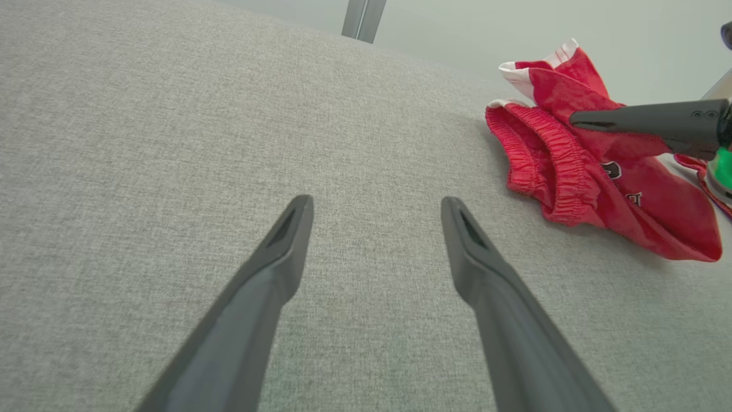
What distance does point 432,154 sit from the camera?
24.9 centimetres

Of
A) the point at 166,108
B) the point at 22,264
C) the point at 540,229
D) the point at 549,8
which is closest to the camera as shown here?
the point at 22,264

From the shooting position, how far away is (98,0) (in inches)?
10.75

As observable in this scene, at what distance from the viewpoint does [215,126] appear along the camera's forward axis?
20.1cm

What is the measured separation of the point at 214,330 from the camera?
0.061 m

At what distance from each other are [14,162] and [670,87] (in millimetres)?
1264

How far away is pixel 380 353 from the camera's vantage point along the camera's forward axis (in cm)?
15.0

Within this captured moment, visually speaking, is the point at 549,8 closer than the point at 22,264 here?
No

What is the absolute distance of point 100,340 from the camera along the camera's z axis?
0.399ft

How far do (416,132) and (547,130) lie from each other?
0.320ft

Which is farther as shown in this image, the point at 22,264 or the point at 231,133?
the point at 231,133

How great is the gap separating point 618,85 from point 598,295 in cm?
88.5

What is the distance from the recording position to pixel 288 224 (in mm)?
92

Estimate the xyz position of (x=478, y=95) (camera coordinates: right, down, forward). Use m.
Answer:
(0.131, -0.129, 0.362)

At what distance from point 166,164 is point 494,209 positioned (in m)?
0.213

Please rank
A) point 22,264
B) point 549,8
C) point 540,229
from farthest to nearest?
1. point 549,8
2. point 540,229
3. point 22,264

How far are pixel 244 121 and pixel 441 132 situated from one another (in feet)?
0.526

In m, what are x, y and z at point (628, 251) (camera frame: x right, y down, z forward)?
(0.209, 0.036, 0.248)

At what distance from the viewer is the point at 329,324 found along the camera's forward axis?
0.495ft

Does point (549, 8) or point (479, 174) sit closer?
point (479, 174)

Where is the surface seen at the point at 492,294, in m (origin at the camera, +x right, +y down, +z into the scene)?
(0.029, 0.020, 0.074)

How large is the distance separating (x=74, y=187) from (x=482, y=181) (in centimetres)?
25.2

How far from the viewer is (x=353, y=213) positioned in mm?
190
